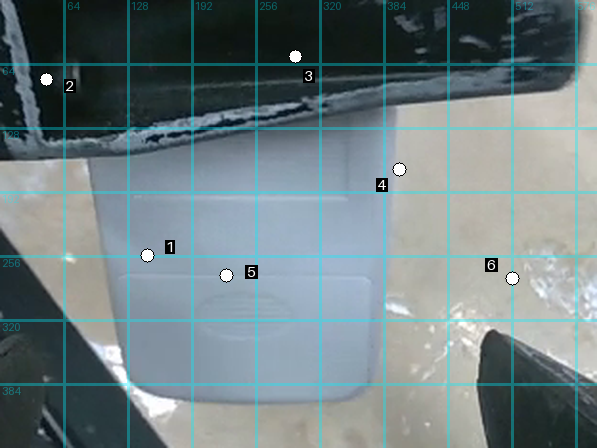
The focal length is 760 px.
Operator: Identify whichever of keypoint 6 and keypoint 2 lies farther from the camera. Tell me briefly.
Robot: Keypoint 6, I'd say.
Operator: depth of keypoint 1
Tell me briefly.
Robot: Keypoint 1 sits about 136 mm away.
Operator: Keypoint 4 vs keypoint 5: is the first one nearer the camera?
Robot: no
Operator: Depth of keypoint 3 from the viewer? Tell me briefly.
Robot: Roughly 109 mm.
